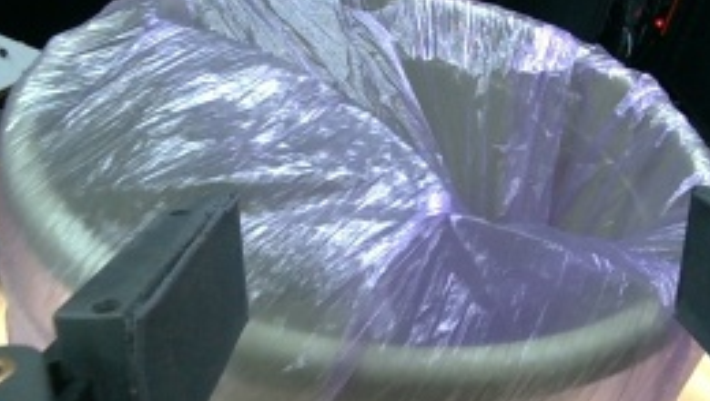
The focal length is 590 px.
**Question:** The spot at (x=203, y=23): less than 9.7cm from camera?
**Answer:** no

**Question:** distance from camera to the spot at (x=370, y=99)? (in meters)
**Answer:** 0.25m

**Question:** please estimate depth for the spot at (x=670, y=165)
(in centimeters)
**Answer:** 20cm

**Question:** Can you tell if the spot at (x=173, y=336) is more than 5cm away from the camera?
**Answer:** yes

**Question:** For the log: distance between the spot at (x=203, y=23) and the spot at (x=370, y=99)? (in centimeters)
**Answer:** 7cm

